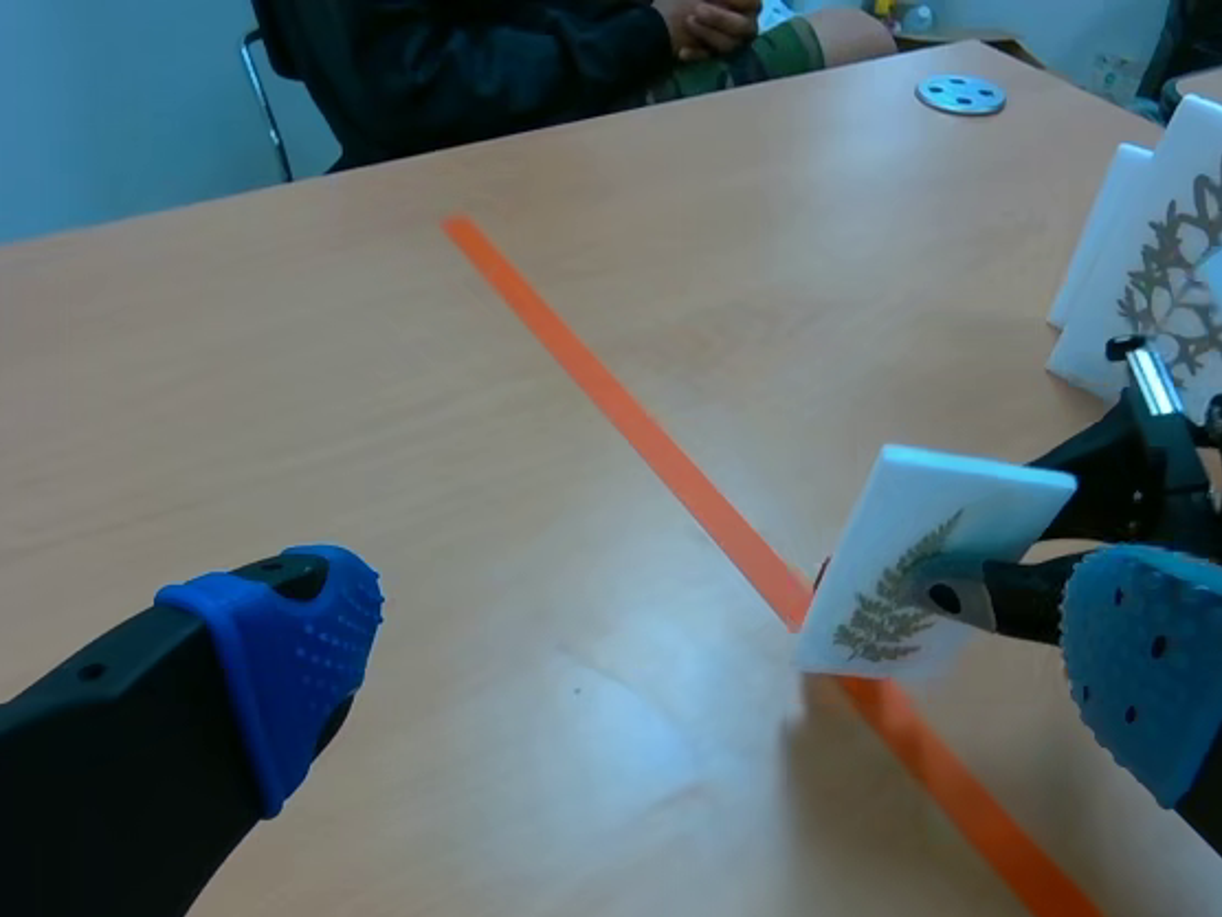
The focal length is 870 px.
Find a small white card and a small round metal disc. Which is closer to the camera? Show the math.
Small white card: pixel (932, 504), depth ≈ 24.9 cm
Small round metal disc: pixel (957, 93), depth ≈ 68.6 cm
Comparison: 24.9 < 68.6
Closer to the camera: small white card
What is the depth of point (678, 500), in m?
0.395
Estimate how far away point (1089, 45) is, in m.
1.579
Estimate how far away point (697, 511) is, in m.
0.391
